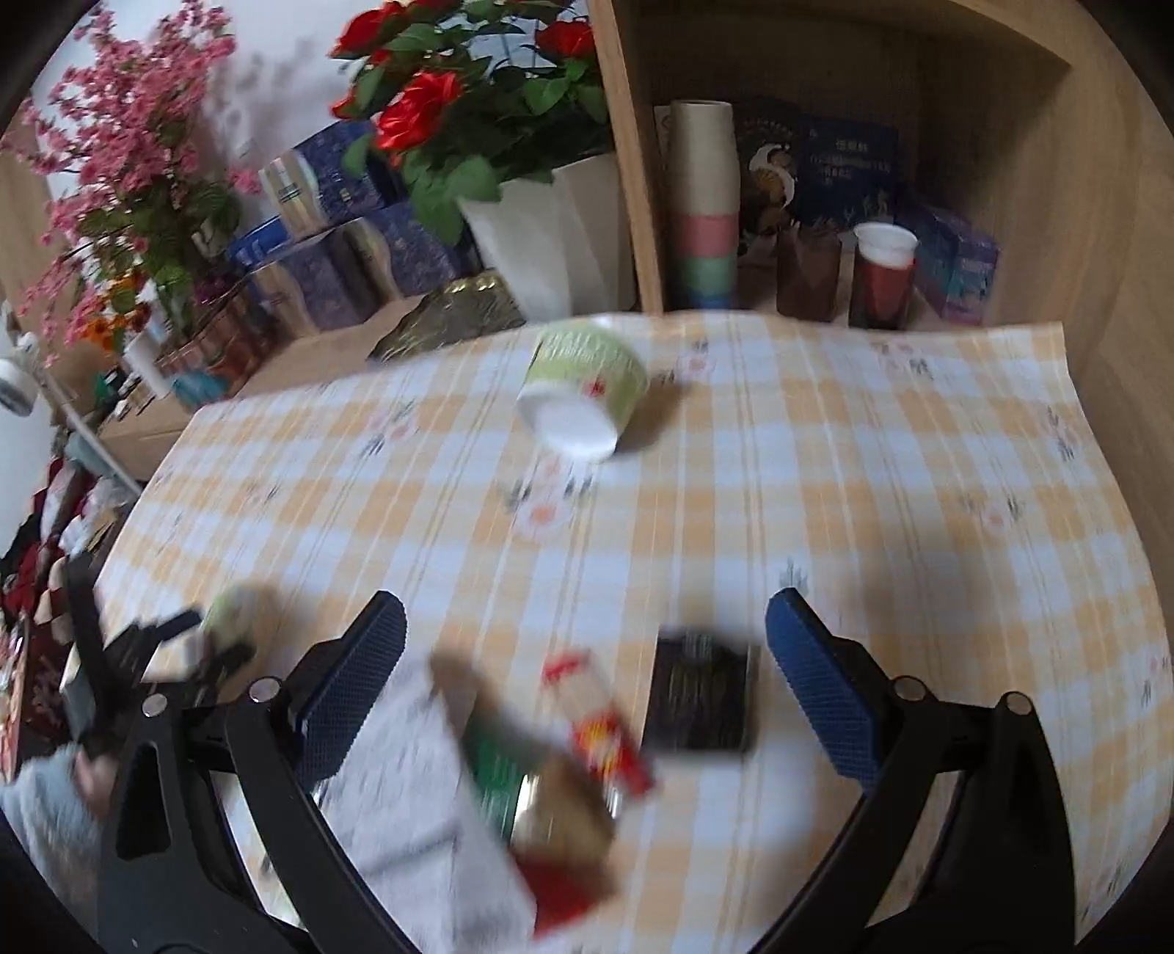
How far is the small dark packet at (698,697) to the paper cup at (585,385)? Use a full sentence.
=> Measured in 3D, the distance from the small dark packet at (698,697) to the paper cup at (585,385) is 18.3 centimeters.
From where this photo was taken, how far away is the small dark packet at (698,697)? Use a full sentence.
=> The depth of the small dark packet at (698,697) is 18.2 centimeters.
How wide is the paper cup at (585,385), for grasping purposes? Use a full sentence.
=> The span of the paper cup at (585,385) from edge to edge is 7.2 centimeters.
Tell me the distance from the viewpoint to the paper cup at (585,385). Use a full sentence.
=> The distance between the lens and the paper cup at (585,385) is 26.6 centimeters.
